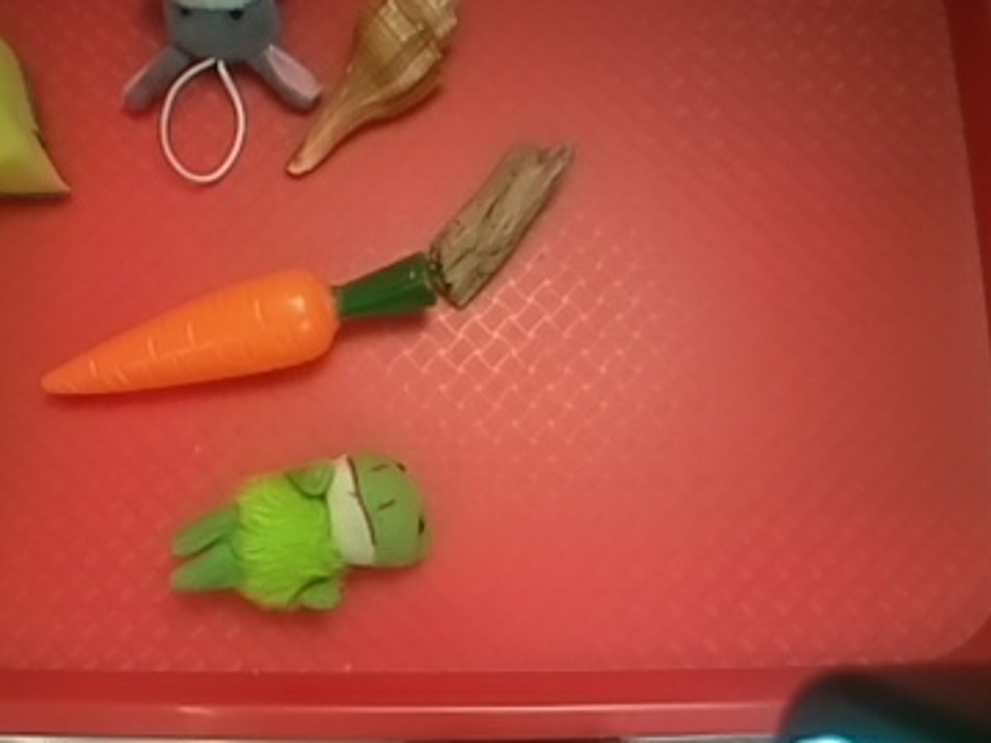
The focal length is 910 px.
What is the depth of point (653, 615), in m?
0.292
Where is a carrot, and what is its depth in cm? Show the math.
Position in the image: (271, 323)
Endpoints: (43, 379), (431, 283)
Span in pixels = sqrt((431 - 43)**2 + (379 - 283)**2) = 400 px
Physical span ~ 12.6 cm
Distance from the camera = focal length * physical span / span in pixels = 910 * 12.6 / 400 = 28.7 cm
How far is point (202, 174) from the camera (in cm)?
30.7
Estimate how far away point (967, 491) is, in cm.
30.0
